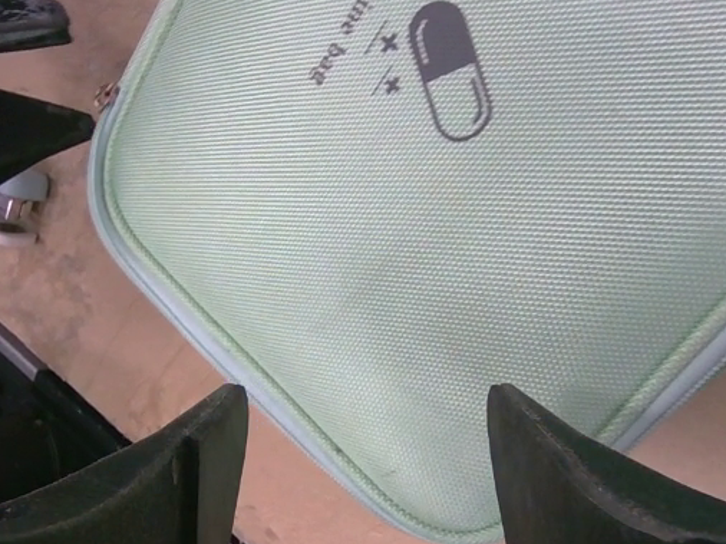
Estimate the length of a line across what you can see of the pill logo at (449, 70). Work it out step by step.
Physical span ≈ 1.7 cm
Opposite edges: (420, 80), (478, 62)
Span in pixels = sqrt((478 - 420)^2 + (80 - 62)^2) = 61 px
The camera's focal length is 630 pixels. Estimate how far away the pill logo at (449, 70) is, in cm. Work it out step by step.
Distance = focal length * physical span / span in pixels = 630 * 1.7 / 61 = 17.6 cm
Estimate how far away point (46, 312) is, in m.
0.423
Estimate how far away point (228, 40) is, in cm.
21.3
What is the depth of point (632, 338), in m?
0.164
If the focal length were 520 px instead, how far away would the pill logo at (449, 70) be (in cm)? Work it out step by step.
Distance = focal length * physical span / span in pixels = 520 * 1.7 / 61 = 14.5 cm
